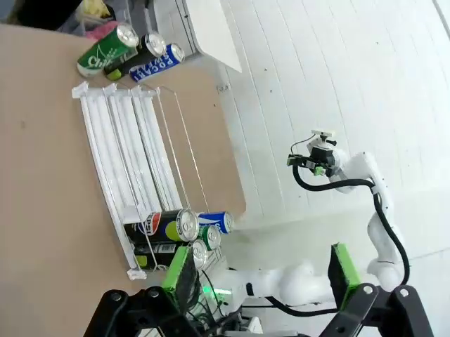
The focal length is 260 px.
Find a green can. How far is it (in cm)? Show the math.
Location: (208, 234)
Edges: (209, 226), (209, 250)
Span in pixels = 250 − 226 = 24 px
Real span ≈ 4.6 cm
Distance from the camera = focal length × real span / span in pixels = 260 × 4.6 / 24 = 49.8 cm
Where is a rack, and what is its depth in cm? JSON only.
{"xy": [138, 180], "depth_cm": 51.1}
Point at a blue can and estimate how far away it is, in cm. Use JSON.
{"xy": [222, 220], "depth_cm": 54.3}
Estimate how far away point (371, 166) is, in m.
0.76
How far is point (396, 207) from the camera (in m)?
1.62
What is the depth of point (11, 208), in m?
0.26
